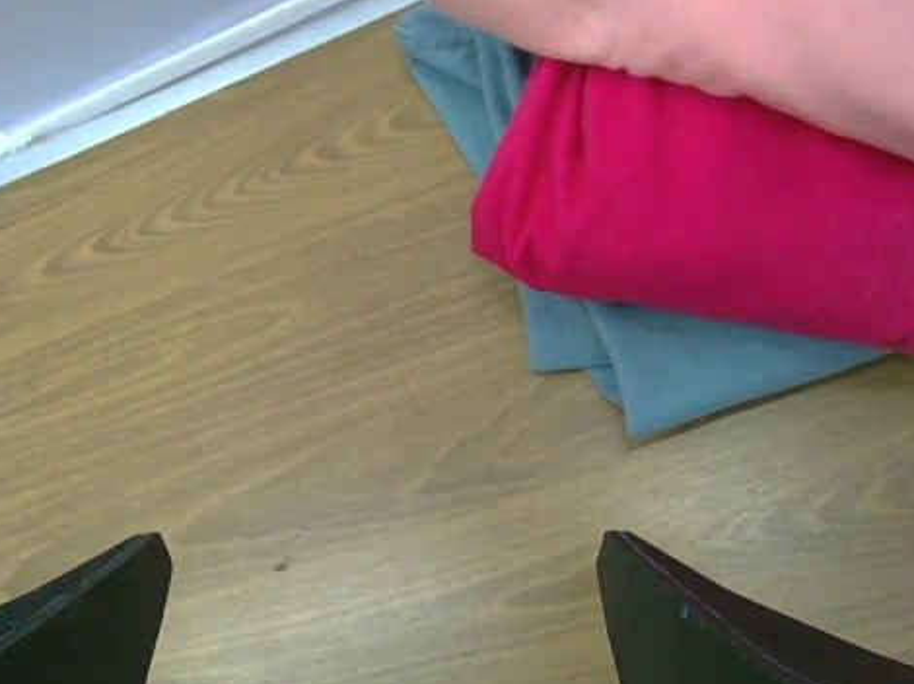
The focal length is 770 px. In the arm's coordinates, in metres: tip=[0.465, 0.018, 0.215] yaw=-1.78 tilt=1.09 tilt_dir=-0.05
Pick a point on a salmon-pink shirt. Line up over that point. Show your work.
Salmon-pink shirt: pixel (794, 41)
Going straight down, the gripper lands at: (529, 577)
Offset right in the picture ≈ 0.102 m
Offset up in the picture ≈ 0.150 m
Picture right, in the arm's axes = (cos(yaw), sin(yaw)) = (cos(-1.78), sin(-1.78)) = (-0.208, -0.978)
Picture up, in the arm's axes = (-sin(yaw), cos(yaw)) = (0.978, -0.208)
Move = offset right × picture right + offset up × picture up = 0.102 × (-0.208, -0.978) + 0.150 × (0.978, -0.208) = (0.125, -0.131) m
Goal = tip + move = (0.465, 0.018) + (0.125, -0.131) = (0.590, -0.113) m
Distance to move = √(0.125² + (-0.131)²) = 0.181 m
Lined up to begin with (within 0.02 m)? 0.181 ≥ 0.02, so no
